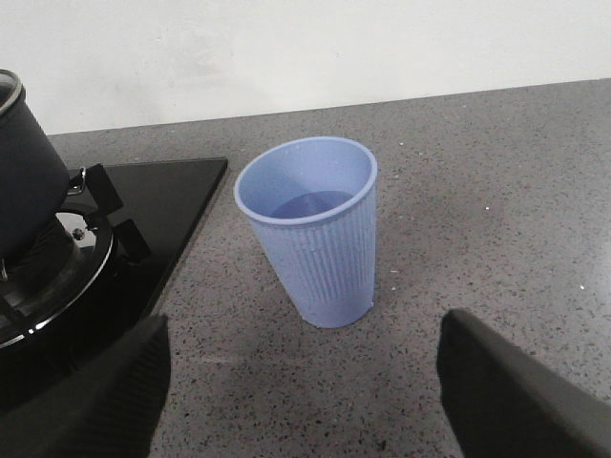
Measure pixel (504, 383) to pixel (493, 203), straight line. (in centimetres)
Roughly 31.5 cm in a straight line.

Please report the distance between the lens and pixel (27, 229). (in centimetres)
I'd say 34.3 cm.

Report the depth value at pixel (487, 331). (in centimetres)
I'd estimate 10.1 cm.

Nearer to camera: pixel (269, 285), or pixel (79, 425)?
Going with pixel (79, 425).

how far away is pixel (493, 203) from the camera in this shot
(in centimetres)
37.4 cm.

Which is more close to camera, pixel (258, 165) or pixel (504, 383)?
Pixel (504, 383), I think.

